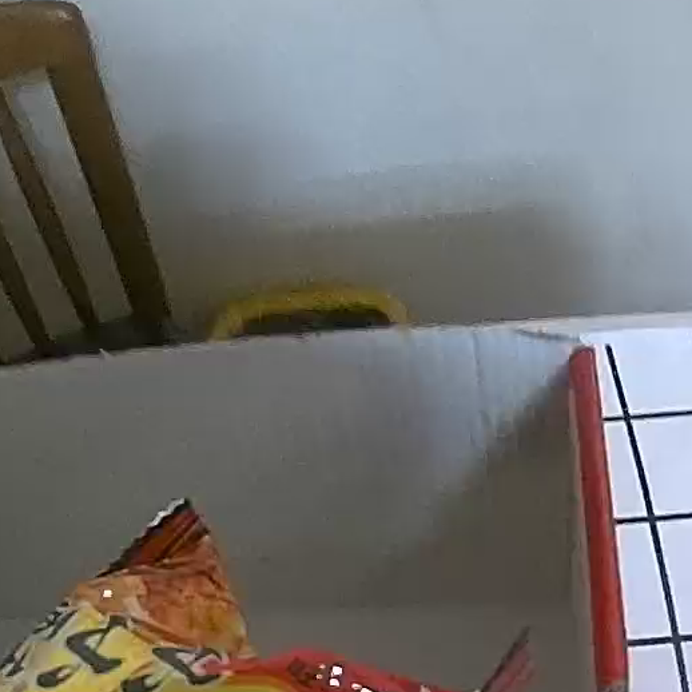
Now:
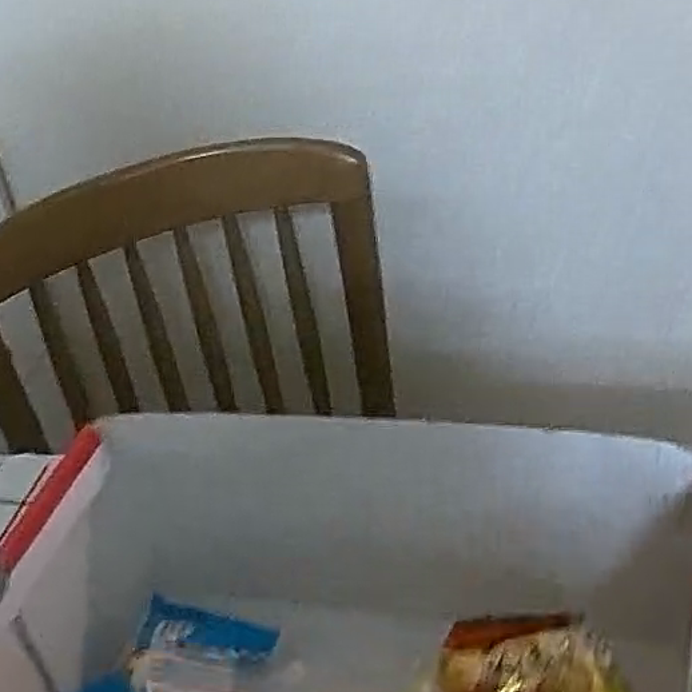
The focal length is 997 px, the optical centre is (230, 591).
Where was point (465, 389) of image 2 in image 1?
[243, 251]
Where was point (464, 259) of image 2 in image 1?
[218, 108]
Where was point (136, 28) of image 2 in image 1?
out of view
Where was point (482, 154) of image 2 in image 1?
out of view
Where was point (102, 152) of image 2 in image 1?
out of view
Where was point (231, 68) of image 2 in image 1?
out of view
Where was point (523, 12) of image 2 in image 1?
out of view
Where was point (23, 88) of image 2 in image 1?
out of view
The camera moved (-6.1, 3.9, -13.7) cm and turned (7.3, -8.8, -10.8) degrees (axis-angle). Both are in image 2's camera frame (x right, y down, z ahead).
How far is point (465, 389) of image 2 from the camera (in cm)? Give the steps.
In image 1: (243, 251)
Lens distortion: too large to triangulate
Depth by eye ≈ 126.7 cm
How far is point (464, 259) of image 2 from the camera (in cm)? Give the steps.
In image 1: (218, 108)
Lens distortion: too large to triangulate
Depth by eye ≈ 113.3 cm
